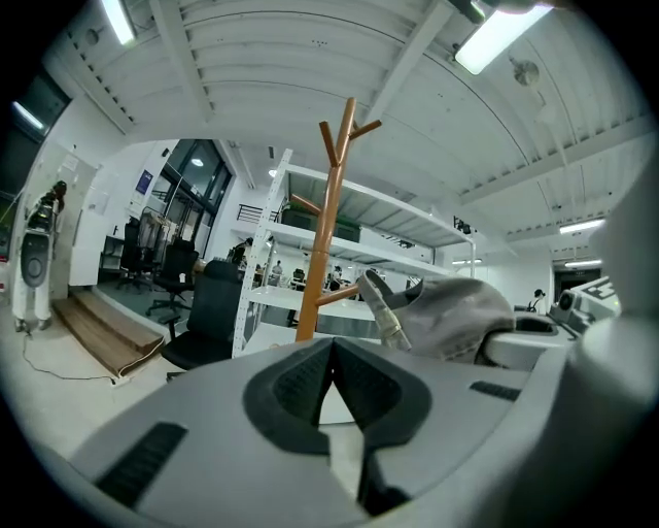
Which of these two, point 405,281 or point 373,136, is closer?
point 373,136

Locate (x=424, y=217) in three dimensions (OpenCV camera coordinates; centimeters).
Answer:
(76.2, -37.7, 110.0)

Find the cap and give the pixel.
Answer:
(458, 312)

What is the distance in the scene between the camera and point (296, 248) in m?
1.388

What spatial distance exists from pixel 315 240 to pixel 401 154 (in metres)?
2.039

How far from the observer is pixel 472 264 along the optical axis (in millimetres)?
1262

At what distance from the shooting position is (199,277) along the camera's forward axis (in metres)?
1.170

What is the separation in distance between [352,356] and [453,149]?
230.5cm

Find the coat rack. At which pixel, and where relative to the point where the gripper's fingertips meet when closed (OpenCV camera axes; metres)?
[327, 232], offset (-0.011, -0.110, 0.165)

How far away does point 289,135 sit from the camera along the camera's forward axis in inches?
57.47

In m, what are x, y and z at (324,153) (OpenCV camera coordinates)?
(-0.059, -1.376, 1.679)

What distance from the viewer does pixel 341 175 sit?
11.55 inches

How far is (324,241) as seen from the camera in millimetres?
272

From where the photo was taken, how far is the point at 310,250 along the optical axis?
55.63 inches

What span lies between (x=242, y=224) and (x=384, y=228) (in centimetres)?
545.9

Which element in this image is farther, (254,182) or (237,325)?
(254,182)

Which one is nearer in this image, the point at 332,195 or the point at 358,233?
the point at 332,195

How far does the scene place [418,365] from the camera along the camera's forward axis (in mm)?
56

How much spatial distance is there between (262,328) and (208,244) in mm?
5312
